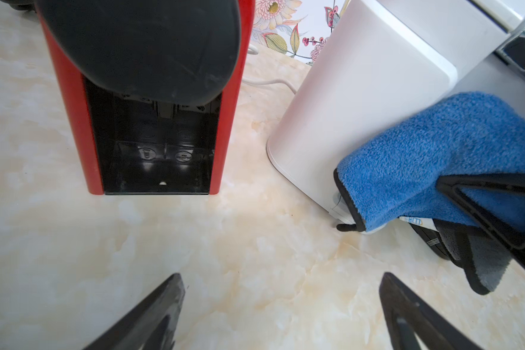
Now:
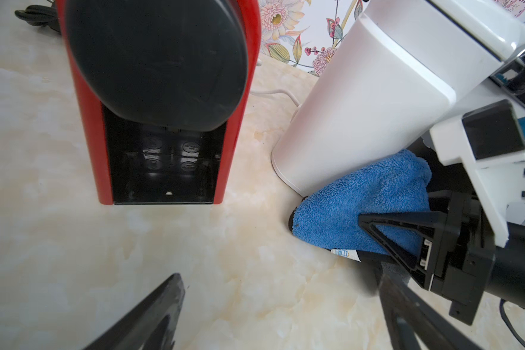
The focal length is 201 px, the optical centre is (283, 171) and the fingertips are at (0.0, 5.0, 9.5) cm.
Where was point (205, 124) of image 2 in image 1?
[195, 97]
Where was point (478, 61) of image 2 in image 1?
[482, 33]
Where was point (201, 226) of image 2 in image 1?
[197, 216]
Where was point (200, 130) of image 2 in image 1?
[190, 105]
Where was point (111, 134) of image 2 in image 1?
[99, 118]
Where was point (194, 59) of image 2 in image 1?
[180, 19]
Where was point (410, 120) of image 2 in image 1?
[409, 101]
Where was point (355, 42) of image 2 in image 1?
[352, 17]
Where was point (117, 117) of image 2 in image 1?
[100, 91]
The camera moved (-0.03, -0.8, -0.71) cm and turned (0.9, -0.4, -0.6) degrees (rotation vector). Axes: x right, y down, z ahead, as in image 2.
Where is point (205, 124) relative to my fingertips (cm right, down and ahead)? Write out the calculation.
Same point in image 1: (195, 97)
Lens distortion: small
Corrected for the turn = (195, 97) rotated by (-0.9, 0.4, 0.6) degrees = (198, 100)
Parallax in y = 100 - 124 = -24 px
Pixels from centre = 100 - 171 = -71 px
Depth = (focal length × move down - pixels from centre × move ahead) / parallax = (201 × (-0.8) - (-71) × (-0.71)) / (-24) = (-160.8 - 50.41) / (-24) = -211.21 / (-24) = 8.8 cm
Right of the camera ≈ -3.4 cm
Down from the camera ≈ -1.9 cm
From the fingertips = (right, down, depth) - fingertips = (-3.4, -1.9, 8.8) - (0.0, 5.0, 9.5) = (-3.4, -6.9, -0.7) cm
If I closed now, would that point be between the fingertips? no
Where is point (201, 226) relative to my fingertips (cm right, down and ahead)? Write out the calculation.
Same point in image 1: (197, 216)
Lens distortion: small
Corrected for the turn = (197, 216) rotated by (-0.9, 0.4, 0.6) degrees = (198, 218)
Parallax in y = 218 - 226 = -8 px, too small to triangulate
Depth by eye ≈ 20.4 cm
Right of the camera ≈ -8.3 cm
Down from the camera ≈ 5.2 cm
From the fingertips = (right, down, depth) - fingertips = (-8.3, 5.2, 20.4) - (0.0, 5.0, 9.5) = (-8.3, 0.2, 10.9) cm
If I closed now, would that point be between the fingertips? no
